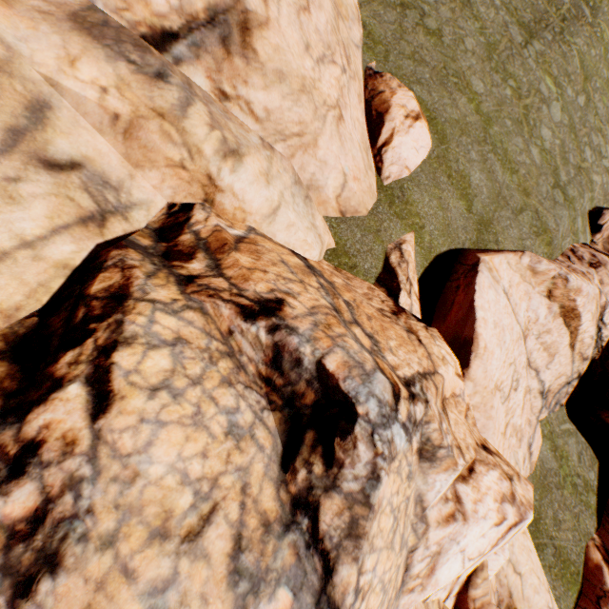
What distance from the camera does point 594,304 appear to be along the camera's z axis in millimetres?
11250

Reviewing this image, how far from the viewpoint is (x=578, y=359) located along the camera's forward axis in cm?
1180

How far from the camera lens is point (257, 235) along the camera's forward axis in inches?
208

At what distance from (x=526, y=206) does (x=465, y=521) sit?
468 inches

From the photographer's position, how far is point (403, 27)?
449 inches

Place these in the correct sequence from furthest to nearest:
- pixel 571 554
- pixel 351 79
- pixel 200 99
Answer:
1. pixel 571 554
2. pixel 351 79
3. pixel 200 99

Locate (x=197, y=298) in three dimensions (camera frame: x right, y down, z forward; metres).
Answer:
(-1.21, -0.07, 3.46)

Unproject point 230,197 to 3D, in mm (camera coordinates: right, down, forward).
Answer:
(-1251, -1815, 5164)

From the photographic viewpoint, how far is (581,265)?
1215cm

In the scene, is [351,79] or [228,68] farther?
[351,79]

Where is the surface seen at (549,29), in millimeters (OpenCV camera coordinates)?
(12033, -13528, 14953)

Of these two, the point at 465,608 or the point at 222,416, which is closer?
the point at 222,416

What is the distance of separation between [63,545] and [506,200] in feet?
46.0

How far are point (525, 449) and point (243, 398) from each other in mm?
11722

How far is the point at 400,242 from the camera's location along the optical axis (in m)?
8.53

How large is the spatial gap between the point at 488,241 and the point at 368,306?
23.2ft

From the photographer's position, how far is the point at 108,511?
6.95ft

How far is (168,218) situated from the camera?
4840 millimetres

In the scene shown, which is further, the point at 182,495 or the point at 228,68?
the point at 228,68

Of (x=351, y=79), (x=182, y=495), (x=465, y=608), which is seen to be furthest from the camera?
(x=351, y=79)

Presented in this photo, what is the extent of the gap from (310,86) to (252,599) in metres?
8.86

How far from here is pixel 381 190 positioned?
29.0ft

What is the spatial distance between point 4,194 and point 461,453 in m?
6.85
